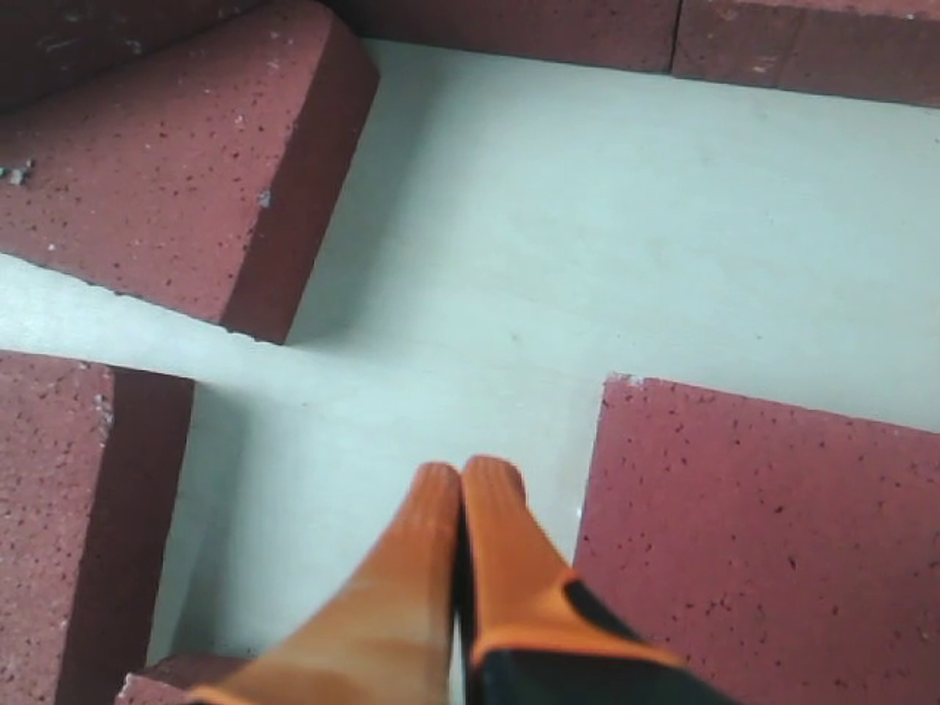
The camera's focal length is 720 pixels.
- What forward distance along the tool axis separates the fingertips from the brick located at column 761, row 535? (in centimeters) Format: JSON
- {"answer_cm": 6.2}
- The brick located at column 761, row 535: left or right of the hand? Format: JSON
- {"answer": "right"}
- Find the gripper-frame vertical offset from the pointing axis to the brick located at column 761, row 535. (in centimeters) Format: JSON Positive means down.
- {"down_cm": 5.1}
